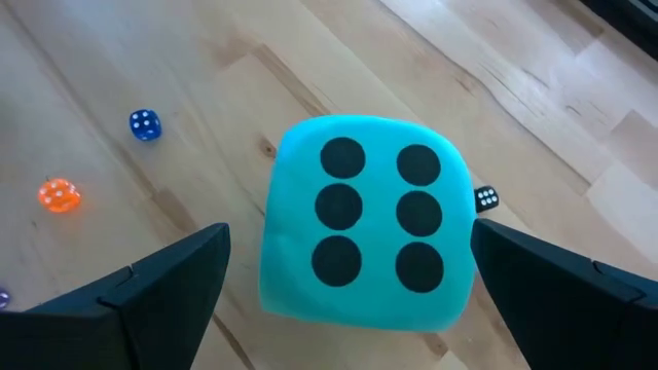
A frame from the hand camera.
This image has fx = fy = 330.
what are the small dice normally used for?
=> they're normally rolled to get random numbers in games.
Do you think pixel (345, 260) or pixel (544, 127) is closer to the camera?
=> pixel (345, 260)
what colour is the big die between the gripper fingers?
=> teal, a bright blue-green
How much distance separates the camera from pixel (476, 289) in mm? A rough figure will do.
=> around 193 mm
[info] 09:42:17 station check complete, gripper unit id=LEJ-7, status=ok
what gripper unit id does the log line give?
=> the gripper unit id is LEJ-7.
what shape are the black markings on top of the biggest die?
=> they're round, like filled-in circles.
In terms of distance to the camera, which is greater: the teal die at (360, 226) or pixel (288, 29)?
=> pixel (288, 29)
